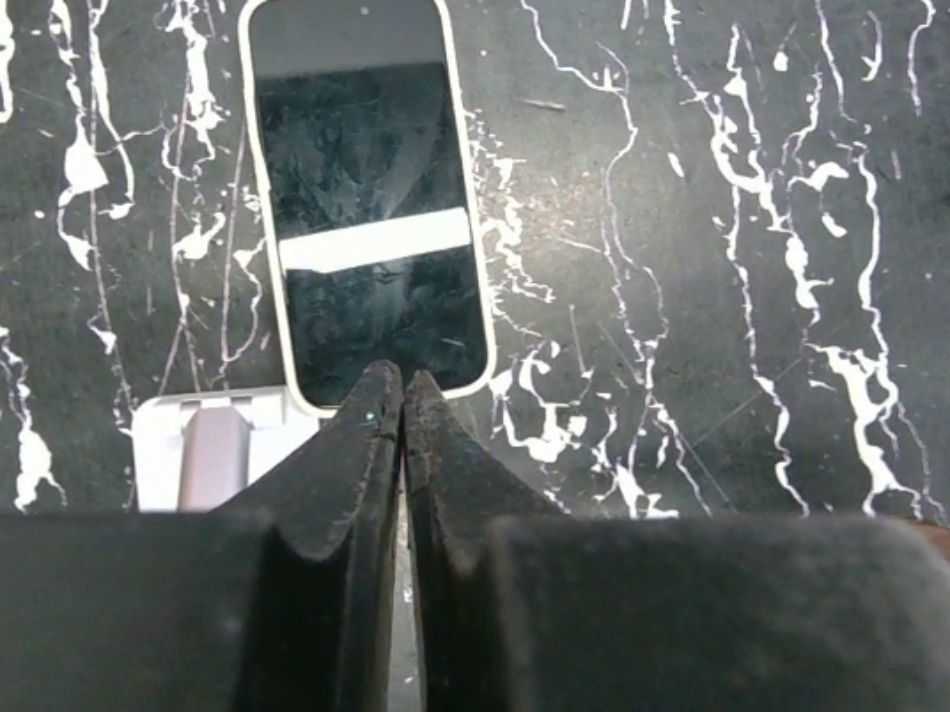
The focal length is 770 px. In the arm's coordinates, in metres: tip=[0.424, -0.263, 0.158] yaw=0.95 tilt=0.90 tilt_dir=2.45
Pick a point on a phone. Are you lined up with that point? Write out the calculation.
Phone: pixel (350, 64)
Going straight down, the gripper lands at: (370, 349)
Gap right in the picture ~ -0.008 m
Gap up in the picture ~ 0.105 m
Picture right, in the arm's axes = (cos(yaw), sin(yaw)) = (cos(0.95), sin(0.95)) = (0.582, 0.813)
Picture up, in the arm's axes = (-sin(yaw), cos(yaw)) = (-0.813, 0.582)
Move = gap right * picture right + gap up * picture up = -0.008 * (0.582, 0.813) + 0.105 * (-0.813, 0.582) = (-0.090, 0.055) m
New position = tip + move = (0.424, -0.263) + (-0.090, 0.055) = (0.334, -0.208) m
Distance to move = sqrt((-0.090)**2 + 0.055**2) = 0.105 m
Lined up (within 0.02 m)? 0.105 >= 0.02, so no
